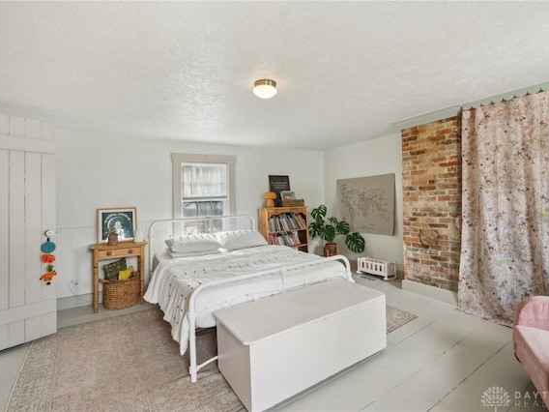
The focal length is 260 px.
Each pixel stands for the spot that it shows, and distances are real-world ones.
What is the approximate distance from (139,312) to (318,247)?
3.49m

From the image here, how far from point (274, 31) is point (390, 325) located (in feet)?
9.08

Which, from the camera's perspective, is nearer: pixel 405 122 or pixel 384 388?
pixel 384 388

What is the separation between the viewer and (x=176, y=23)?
57.2 inches

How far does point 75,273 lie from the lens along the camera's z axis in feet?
11.4

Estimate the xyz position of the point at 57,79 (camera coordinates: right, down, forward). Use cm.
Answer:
(-169, -98, 207)

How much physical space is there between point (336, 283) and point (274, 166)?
3.03m

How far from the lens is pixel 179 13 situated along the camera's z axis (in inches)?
54.0

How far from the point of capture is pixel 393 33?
1.57m

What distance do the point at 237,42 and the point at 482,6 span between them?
1.36 metres

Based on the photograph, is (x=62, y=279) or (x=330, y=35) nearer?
(x=330, y=35)

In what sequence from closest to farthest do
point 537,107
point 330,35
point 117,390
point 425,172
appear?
point 330,35 → point 117,390 → point 537,107 → point 425,172

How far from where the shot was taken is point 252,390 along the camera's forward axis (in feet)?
5.03

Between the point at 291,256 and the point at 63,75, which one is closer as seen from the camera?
the point at 63,75

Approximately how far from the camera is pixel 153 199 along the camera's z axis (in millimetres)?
3983

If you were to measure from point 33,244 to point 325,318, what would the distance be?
9.08 feet

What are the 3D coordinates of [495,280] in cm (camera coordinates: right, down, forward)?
(226, 77, 263)

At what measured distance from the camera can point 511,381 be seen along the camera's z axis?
1798 mm

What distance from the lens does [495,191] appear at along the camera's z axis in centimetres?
264

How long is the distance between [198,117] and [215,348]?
242 cm

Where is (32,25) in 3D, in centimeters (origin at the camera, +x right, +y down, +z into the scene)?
(-132, -98, 145)

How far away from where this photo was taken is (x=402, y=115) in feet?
10.5

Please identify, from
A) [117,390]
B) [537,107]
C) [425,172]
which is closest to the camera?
[117,390]
